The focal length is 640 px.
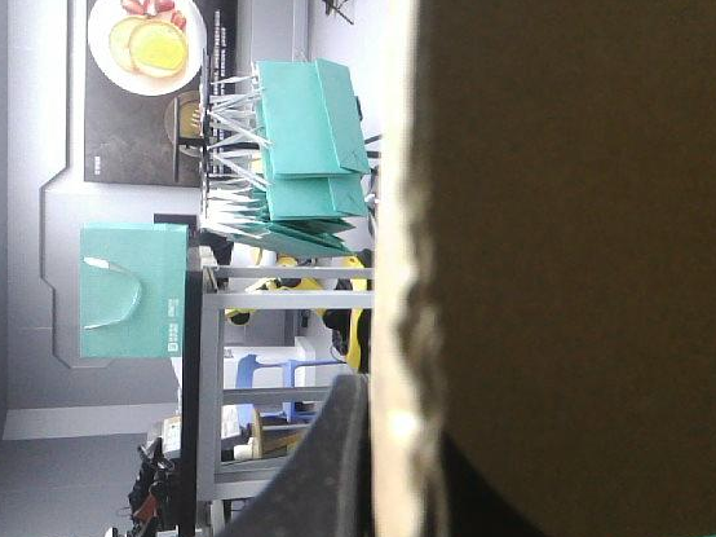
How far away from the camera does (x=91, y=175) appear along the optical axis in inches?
200.16

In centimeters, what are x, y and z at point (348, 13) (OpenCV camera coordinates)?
(-6.8, -180.6, 450.2)

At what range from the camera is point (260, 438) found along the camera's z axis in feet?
11.133

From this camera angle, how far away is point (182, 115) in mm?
5056

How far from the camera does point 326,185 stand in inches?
79.41

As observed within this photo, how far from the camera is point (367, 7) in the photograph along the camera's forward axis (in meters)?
4.095

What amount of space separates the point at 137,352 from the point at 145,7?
349.8 centimetres

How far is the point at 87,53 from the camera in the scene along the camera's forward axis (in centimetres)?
488.2

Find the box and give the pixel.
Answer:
(586,233)

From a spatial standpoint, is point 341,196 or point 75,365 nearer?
point 341,196

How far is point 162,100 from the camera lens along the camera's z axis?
5033 millimetres

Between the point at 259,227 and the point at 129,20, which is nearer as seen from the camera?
the point at 259,227

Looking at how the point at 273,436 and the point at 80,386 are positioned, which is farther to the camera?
the point at 80,386

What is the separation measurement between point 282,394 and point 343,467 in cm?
278.5

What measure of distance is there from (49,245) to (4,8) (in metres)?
1.789

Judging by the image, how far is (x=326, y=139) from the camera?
202.7cm

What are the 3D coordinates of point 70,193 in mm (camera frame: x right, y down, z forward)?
(-2281, -599, 5164)

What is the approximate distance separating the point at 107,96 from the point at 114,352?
3.450 metres
